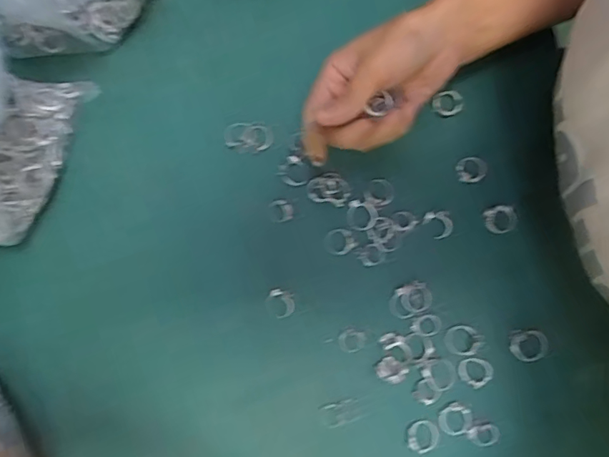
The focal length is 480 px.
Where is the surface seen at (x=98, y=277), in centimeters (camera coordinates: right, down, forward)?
(-17.0, 4.0, 40.1)

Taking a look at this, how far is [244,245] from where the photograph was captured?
0.41 metres

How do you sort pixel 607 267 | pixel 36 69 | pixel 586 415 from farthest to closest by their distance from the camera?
pixel 36 69 → pixel 586 415 → pixel 607 267

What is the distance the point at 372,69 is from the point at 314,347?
21.2 cm

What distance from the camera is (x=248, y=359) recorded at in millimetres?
386

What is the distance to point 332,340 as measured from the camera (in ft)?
1.24

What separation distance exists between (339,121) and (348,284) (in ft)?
0.43

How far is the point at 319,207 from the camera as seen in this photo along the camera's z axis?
0.39 meters

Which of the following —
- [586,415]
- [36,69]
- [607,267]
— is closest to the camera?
[607,267]

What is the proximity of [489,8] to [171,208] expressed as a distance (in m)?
0.29

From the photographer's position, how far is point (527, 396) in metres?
0.36

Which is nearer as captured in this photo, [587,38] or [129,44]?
[587,38]

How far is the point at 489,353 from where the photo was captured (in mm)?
368

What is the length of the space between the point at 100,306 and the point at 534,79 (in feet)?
1.38

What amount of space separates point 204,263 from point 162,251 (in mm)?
38

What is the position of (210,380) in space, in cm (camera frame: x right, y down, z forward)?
(-7.5, 12.1, 38.6)

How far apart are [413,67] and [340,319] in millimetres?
194

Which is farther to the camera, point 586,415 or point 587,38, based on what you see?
point 586,415

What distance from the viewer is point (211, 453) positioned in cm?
37.2

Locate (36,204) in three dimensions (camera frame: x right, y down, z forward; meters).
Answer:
(-0.213, -0.019, 0.384)

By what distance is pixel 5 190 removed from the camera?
1.195ft

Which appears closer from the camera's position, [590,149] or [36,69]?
[590,149]

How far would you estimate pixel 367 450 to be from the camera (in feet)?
1.20
